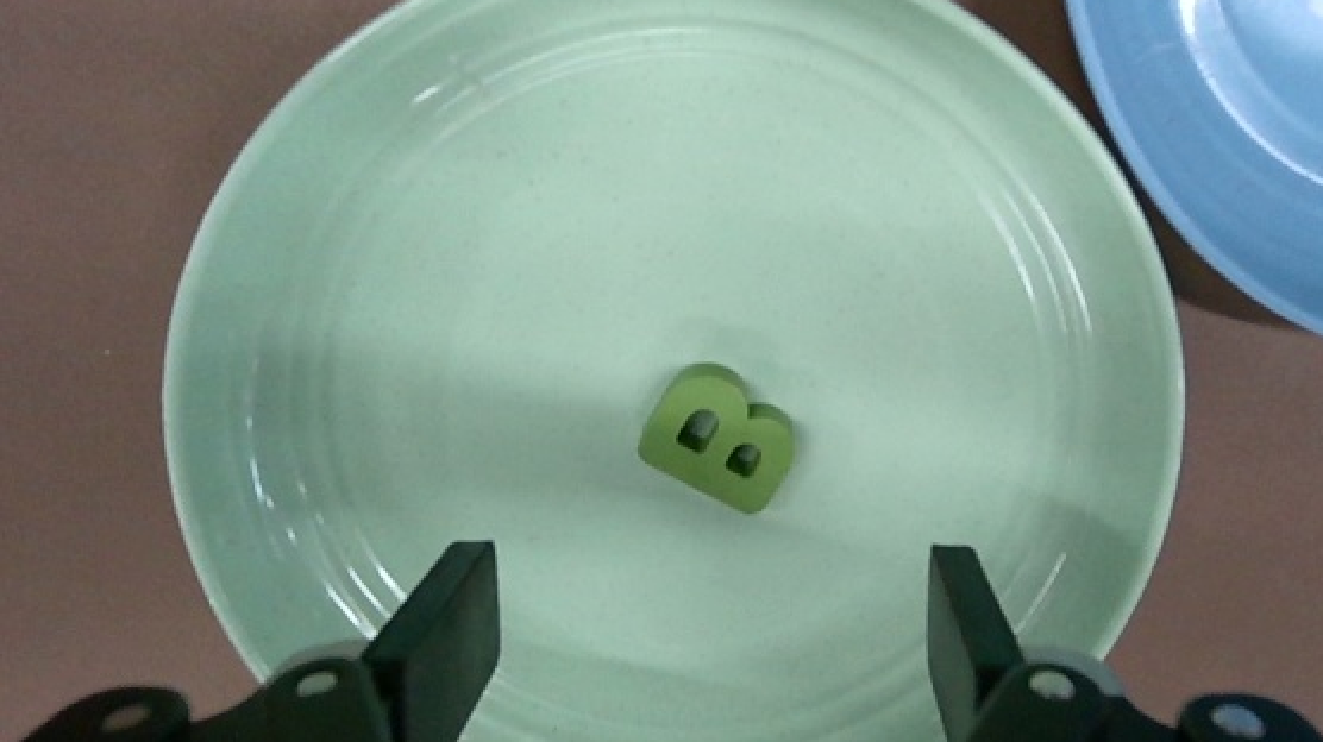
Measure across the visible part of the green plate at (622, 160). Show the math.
Actual size ≈ 19.3 cm
Edge pixels: (167, 378), (1181, 378)
Size in the image = 1181 - 167 = 1014 px
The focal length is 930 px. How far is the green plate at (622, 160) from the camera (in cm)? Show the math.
Distance from the camera = focal length * actual size / size in the image = 930 * 19.3 / 1014 = 17.7 cm
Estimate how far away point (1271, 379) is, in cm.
21.3
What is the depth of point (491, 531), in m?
0.205
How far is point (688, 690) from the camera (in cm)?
21.7
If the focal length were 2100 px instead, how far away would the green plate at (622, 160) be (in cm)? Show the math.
Distance from the camera = focal length * actual size / size in the image = 2100 * 19.3 / 1014 = 40.0 cm
